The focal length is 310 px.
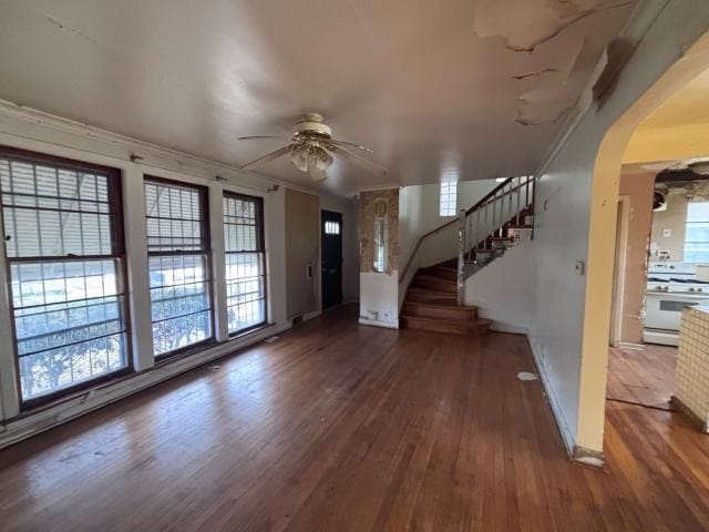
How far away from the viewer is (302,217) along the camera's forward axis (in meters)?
5.35

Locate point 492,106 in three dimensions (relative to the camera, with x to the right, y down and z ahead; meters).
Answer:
(0.93, -1.07, 2.09)

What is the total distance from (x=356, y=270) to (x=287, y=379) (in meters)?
4.32

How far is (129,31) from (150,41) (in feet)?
0.27

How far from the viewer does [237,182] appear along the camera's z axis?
406 cm

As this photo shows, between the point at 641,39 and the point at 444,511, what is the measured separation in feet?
7.69

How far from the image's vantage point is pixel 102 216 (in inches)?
110

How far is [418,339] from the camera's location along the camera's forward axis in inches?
178

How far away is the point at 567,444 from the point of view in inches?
82.7

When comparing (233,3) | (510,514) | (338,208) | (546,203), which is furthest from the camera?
(338,208)

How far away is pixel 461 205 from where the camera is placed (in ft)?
22.1

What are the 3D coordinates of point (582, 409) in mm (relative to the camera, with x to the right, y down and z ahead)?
(1430, 901, 1946)

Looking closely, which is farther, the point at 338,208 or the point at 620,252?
the point at 338,208

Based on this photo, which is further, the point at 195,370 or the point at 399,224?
the point at 399,224

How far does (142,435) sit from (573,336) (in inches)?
124

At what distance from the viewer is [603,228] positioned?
1.79 m

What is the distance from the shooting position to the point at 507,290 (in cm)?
483

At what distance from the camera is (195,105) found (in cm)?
210

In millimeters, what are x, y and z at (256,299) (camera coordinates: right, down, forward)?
(-1465, 505, 4629)

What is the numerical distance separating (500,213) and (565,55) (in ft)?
15.3

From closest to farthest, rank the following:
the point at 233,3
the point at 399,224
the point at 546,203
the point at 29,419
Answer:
the point at 233,3, the point at 29,419, the point at 546,203, the point at 399,224

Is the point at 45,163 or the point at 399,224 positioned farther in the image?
the point at 399,224

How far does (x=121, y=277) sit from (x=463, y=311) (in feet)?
14.6
